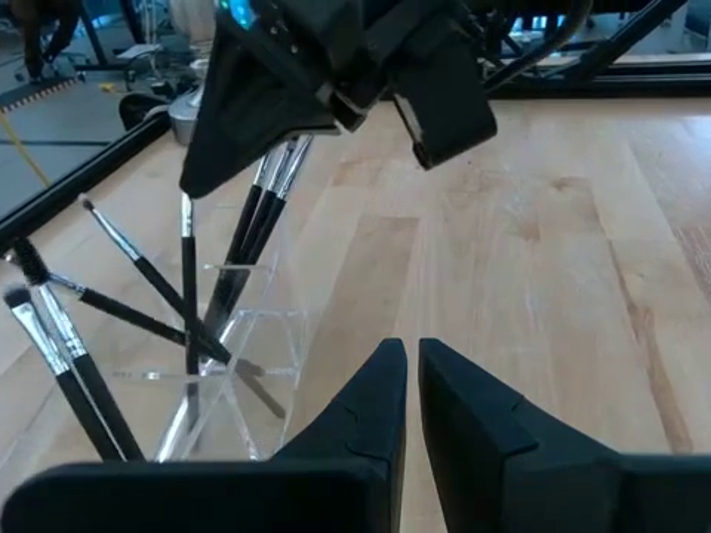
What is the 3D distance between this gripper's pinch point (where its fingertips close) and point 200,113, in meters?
0.15

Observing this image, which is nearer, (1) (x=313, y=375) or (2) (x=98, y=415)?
(2) (x=98, y=415)

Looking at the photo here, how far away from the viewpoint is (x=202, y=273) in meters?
0.39

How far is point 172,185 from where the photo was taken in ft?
1.73

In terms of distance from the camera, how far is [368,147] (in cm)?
56.4

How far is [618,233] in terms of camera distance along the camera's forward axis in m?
0.38

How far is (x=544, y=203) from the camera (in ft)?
1.39

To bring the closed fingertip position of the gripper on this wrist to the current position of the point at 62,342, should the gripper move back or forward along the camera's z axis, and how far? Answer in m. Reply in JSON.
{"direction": "forward", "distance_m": 0.070}

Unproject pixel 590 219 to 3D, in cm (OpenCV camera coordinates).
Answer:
(19.5, -3.9, 39.6)

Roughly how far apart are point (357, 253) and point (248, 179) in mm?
194

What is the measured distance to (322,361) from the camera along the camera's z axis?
29.7 centimetres

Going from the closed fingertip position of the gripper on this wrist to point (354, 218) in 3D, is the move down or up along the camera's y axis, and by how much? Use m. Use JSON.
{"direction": "up", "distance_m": 0.064}

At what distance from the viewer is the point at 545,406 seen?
255mm

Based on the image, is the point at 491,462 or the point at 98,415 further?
the point at 98,415

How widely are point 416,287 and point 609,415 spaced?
0.480 ft

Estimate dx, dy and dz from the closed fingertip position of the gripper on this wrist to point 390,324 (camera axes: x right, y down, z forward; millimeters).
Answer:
(12, 18, 209)

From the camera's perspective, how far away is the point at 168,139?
2.119 ft

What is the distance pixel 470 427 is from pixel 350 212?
38.2 cm

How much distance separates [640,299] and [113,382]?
345mm

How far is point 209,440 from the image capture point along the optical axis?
0.850 feet

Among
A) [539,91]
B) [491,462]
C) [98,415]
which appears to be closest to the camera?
[491,462]

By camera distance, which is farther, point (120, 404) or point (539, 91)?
point (539, 91)

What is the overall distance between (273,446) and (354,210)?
24.5 centimetres

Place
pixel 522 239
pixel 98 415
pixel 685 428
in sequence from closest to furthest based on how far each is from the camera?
pixel 98 415
pixel 685 428
pixel 522 239

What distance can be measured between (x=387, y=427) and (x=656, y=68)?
29.71 inches

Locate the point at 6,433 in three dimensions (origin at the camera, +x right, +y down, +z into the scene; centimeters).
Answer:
(-20.3, 9.7, 27.6)

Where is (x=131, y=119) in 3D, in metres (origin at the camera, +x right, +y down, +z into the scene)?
(-0.318, -0.209, 0.682)
